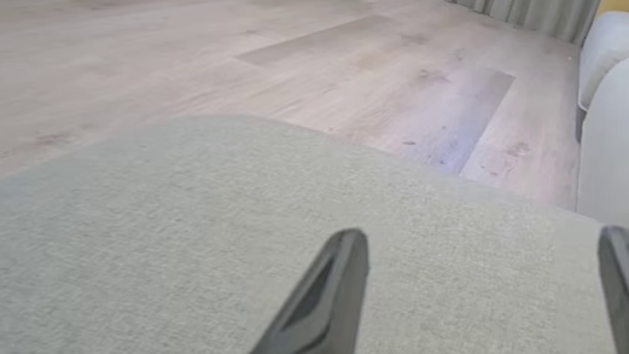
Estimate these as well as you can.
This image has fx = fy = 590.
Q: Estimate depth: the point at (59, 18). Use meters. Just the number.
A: 1.8
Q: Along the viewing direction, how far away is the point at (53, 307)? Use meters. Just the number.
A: 0.3
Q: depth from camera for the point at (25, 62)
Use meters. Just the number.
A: 1.5
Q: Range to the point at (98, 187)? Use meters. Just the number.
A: 0.4
